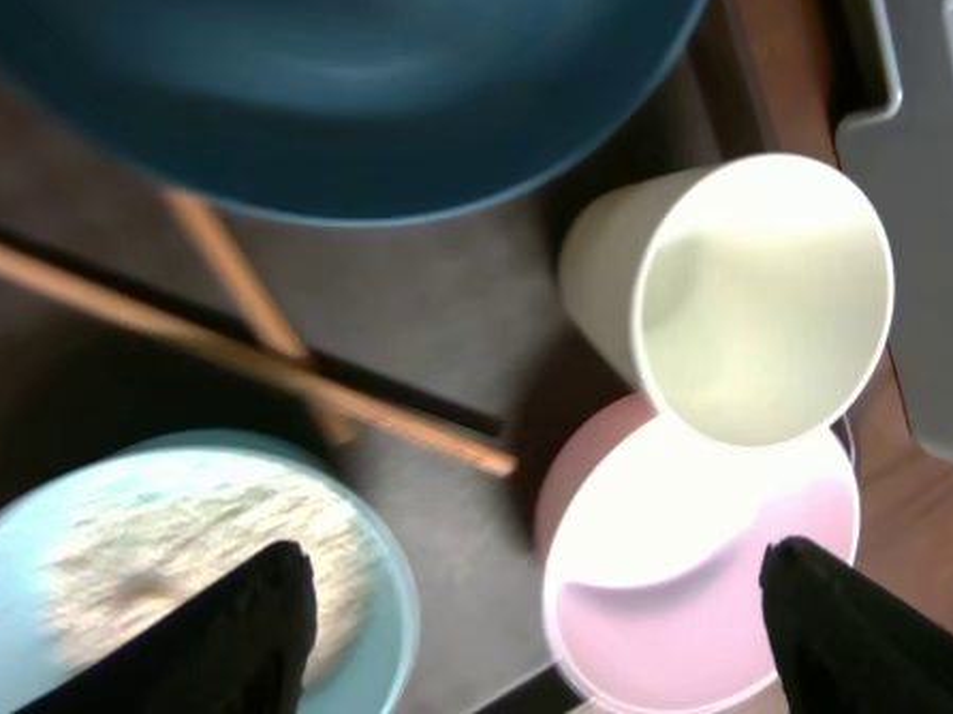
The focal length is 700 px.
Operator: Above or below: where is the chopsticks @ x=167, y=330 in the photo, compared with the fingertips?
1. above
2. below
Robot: 1. above
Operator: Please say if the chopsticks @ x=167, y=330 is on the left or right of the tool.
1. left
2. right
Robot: 1. left
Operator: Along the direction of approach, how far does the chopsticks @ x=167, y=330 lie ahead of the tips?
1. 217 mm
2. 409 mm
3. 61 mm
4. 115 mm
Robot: 4. 115 mm
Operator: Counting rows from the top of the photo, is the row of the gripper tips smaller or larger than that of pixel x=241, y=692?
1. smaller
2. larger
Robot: 1. smaller
